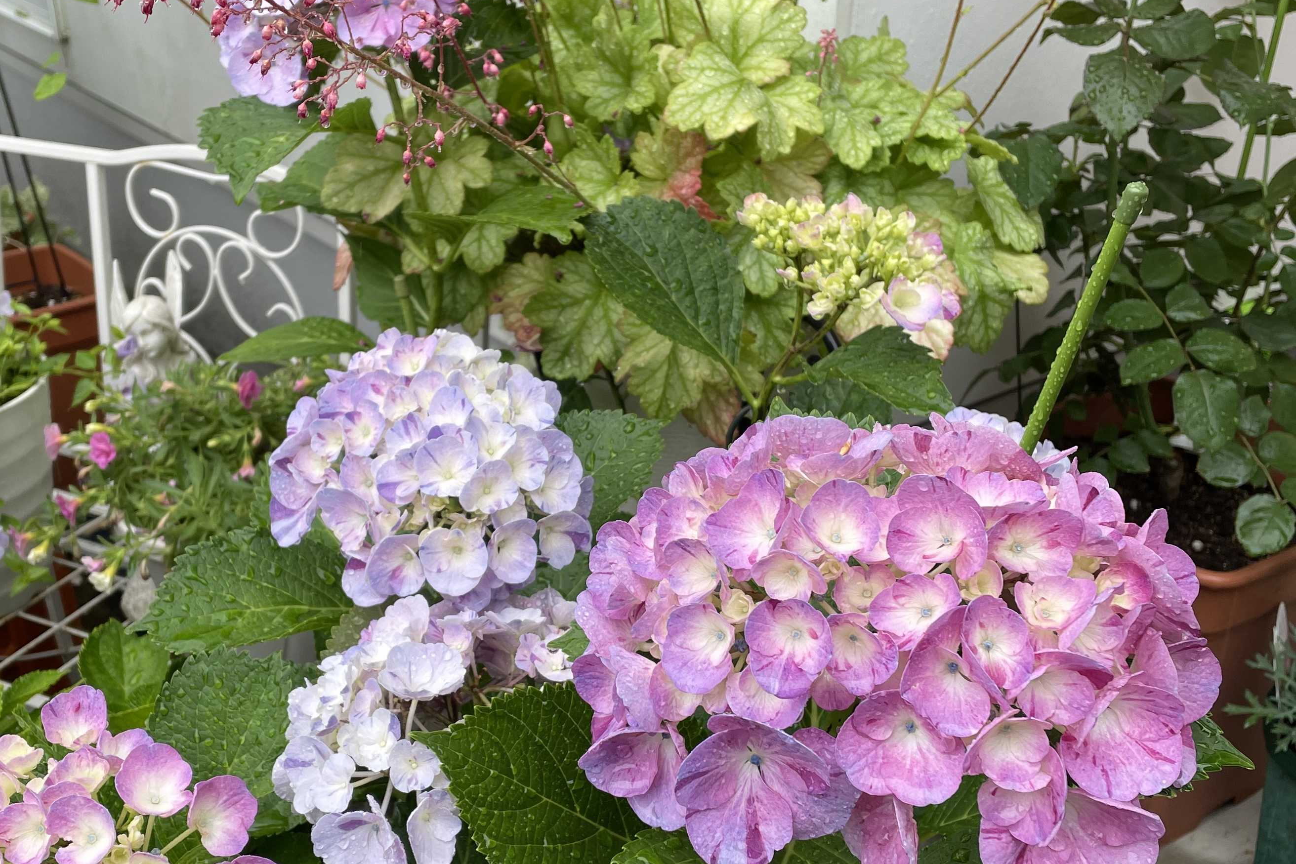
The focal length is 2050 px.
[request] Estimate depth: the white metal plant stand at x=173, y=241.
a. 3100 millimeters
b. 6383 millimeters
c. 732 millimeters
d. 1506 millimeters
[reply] d
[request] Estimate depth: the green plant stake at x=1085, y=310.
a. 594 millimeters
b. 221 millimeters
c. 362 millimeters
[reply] a
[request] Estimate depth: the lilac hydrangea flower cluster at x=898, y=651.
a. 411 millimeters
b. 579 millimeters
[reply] b
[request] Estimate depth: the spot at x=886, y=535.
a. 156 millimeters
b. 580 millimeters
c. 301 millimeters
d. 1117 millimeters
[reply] b
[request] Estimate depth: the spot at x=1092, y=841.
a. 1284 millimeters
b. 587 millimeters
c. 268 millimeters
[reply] b
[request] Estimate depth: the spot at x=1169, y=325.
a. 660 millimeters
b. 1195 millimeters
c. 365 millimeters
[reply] b
